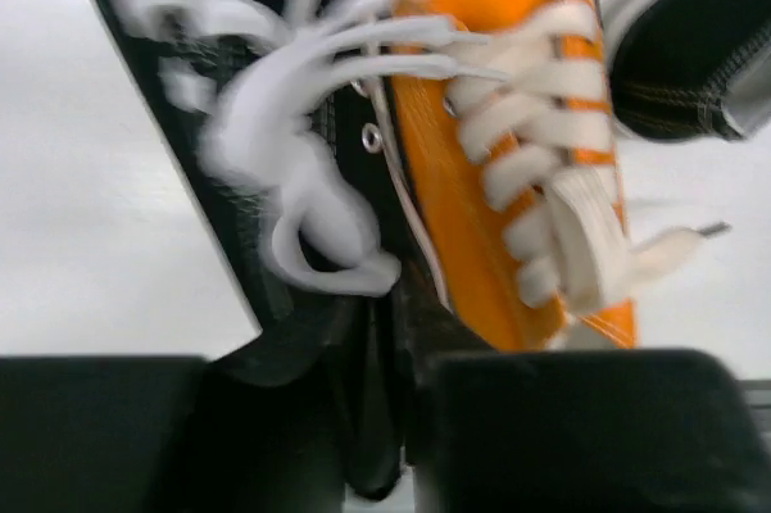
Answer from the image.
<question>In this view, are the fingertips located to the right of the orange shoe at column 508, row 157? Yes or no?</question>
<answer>no</answer>
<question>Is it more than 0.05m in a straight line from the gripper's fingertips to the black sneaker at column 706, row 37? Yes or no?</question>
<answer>yes</answer>
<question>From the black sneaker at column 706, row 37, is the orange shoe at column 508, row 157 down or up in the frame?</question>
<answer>down</answer>
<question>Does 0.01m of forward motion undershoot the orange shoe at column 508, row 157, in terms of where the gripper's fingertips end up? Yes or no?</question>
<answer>yes</answer>
